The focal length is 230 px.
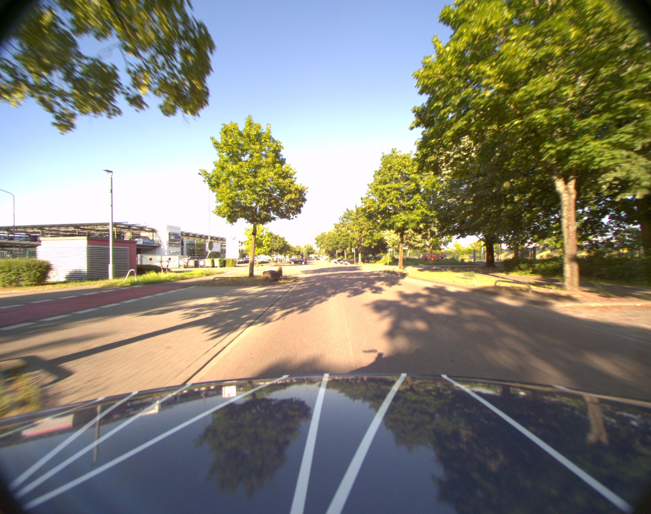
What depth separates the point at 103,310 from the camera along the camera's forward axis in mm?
6955

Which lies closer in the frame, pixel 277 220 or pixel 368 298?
pixel 368 298

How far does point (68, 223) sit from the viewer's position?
144ft

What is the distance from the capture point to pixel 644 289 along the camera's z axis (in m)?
9.09

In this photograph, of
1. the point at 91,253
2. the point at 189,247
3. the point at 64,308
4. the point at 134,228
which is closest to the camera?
the point at 64,308

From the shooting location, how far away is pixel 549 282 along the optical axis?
38.4 feet

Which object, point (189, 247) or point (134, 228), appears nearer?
point (134, 228)

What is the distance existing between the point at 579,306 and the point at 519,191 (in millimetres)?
8085

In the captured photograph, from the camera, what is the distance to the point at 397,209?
2321 cm

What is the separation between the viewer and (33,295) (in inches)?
394

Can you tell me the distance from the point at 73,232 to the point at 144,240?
1861 cm

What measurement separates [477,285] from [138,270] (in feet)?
82.5

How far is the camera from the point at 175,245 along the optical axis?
54.2 metres

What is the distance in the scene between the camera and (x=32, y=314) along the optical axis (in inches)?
250

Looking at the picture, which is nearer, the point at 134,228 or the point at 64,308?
the point at 64,308

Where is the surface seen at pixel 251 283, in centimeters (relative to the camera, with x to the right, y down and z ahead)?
(-446, 141, 1357)

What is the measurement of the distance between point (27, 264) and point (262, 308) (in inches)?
592

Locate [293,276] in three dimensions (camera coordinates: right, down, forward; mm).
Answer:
(-2825, 1493, 19575)

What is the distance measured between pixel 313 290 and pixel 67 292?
449 inches

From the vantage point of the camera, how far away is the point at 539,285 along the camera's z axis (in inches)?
408

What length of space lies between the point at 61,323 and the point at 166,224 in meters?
55.9

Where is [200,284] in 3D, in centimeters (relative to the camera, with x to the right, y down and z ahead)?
(-689, 139, 1246)

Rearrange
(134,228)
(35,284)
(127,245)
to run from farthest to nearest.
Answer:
(134,228)
(127,245)
(35,284)
